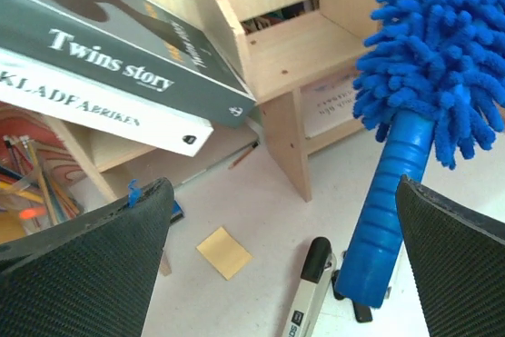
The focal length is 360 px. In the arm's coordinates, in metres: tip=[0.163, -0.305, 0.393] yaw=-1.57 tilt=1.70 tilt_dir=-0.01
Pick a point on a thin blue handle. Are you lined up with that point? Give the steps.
Thin blue handle: pixel (373, 249)
Going straight down, the gripper lands: below the image
Error right in the image: about 0.038 m
Error up in the image: about -0.008 m, ignoring height (the point only appears above the landing spot because of the viewpoint)
Image right, in the arm's axes = (cos(yaw), sin(yaw)) = (cos(-1.57), sin(-1.57)) = (0.001, -1.000)
Image up, in the arm's axes = (-sin(yaw), cos(yaw)) = (1.000, 0.001)
Move = error right * image right + error up * image up = 0.038 * (0.001, -1.000) + (-0.008) * (1.000, 0.001) = (-0.008, -0.038) m
Goal = tip + move = (0.163, -0.305) + (-0.008, -0.038) = (0.155, -0.343) m
Distance to move = sqrt((-0.008)^2 + (-0.038)^2) = 0.039 m
Lined up (within 0.02 m)? 0.039 >= 0.02, so no
